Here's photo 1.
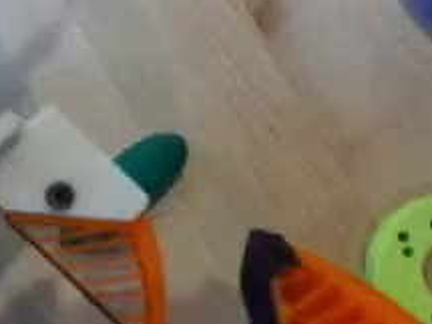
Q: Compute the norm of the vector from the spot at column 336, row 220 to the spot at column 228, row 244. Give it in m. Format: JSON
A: {"value_m": 0.064}
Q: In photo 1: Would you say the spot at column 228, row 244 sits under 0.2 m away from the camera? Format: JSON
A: {"value": false}
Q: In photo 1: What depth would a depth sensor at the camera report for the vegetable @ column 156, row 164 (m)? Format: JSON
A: {"value_m": 0.409}
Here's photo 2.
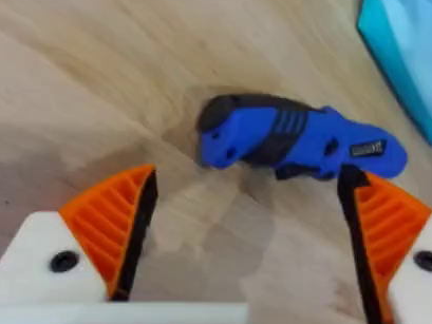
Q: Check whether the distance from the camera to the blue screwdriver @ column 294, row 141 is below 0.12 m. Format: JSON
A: {"value": false}
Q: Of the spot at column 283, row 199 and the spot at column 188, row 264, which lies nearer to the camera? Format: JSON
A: {"value": "spot at column 188, row 264"}
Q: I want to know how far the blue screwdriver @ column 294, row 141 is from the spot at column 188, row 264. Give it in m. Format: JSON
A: {"value_m": 0.099}
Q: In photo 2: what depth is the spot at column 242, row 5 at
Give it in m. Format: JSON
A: {"value_m": 0.260}
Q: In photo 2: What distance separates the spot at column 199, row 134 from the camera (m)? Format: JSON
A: {"value_m": 0.240}
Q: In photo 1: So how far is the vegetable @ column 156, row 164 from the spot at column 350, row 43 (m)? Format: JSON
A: {"value_m": 0.140}
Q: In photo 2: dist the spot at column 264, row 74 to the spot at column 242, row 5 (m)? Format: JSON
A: {"value_m": 0.049}
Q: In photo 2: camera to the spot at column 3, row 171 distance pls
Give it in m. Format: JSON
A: {"value_m": 0.177}
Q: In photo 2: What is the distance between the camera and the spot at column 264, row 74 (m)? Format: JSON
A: {"value_m": 0.274}
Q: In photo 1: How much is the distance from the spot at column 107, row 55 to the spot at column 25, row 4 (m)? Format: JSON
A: {"value_m": 0.059}
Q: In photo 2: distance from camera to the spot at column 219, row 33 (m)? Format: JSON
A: {"value_m": 0.248}
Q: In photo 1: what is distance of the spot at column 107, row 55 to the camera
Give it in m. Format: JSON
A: {"value_m": 0.441}
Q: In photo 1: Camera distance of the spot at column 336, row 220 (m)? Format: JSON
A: {"value_m": 0.445}
